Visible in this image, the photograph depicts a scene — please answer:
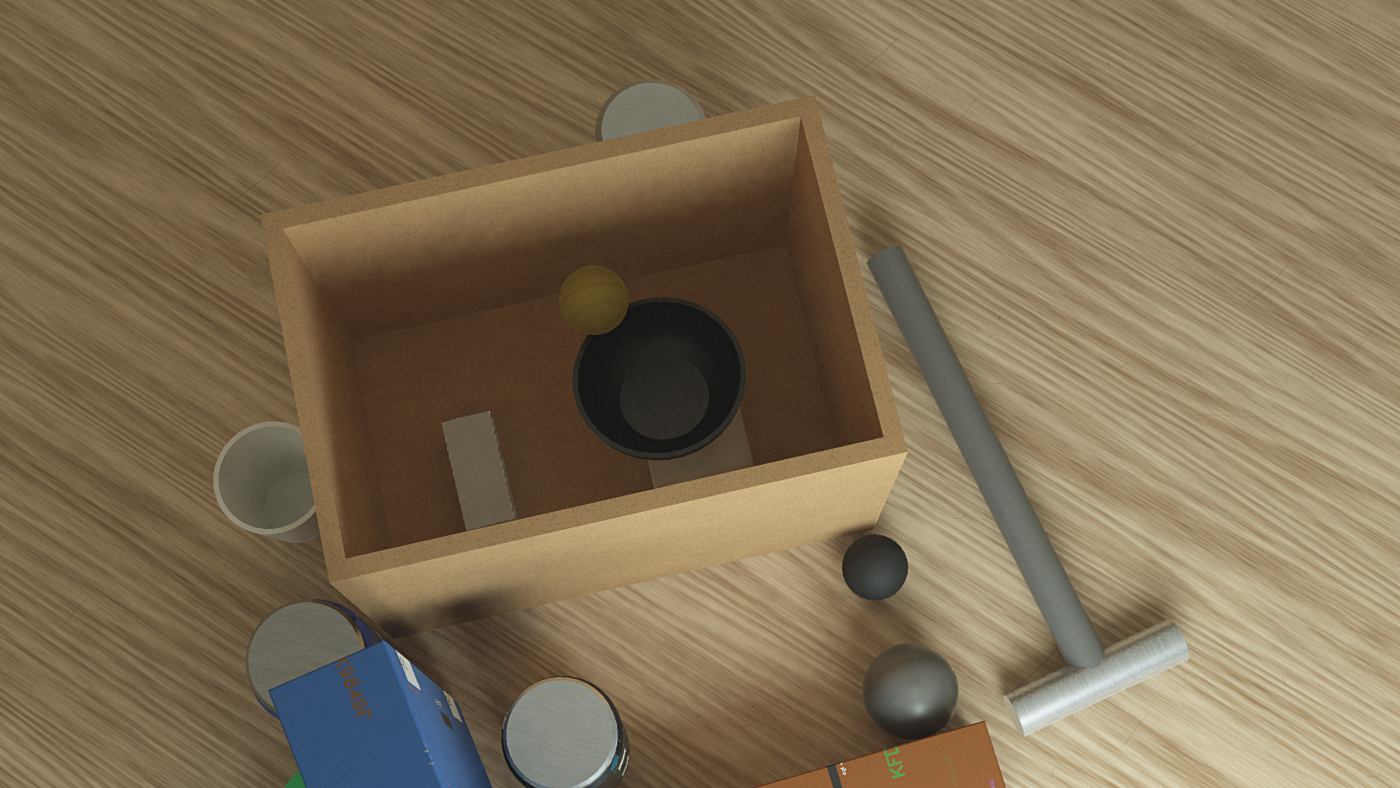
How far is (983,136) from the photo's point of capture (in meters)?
1.323

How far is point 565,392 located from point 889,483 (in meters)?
0.249

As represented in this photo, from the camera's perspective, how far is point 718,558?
4.045 feet

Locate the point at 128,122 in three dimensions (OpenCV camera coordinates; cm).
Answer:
(-36.9, -17.5, 132.6)

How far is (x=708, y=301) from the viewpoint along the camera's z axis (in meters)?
1.293

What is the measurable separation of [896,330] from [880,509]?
0.474 feet

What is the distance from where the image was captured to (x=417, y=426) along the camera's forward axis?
1.274m

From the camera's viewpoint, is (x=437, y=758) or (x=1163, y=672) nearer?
(x=437, y=758)

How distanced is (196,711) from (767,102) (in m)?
0.523

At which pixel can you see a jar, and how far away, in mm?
(565,736), 1098 mm

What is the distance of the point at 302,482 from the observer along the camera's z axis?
1264mm

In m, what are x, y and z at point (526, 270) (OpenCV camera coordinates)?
(-0.104, -0.074, 1.234)

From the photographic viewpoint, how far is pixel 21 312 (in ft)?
4.249

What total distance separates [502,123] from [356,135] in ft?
0.310

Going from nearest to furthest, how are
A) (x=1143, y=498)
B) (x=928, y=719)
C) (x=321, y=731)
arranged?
1. (x=321, y=731)
2. (x=928, y=719)
3. (x=1143, y=498)

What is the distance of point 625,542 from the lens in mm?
1111

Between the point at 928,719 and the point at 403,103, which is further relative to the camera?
the point at 403,103

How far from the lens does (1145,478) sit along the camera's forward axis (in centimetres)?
126.8
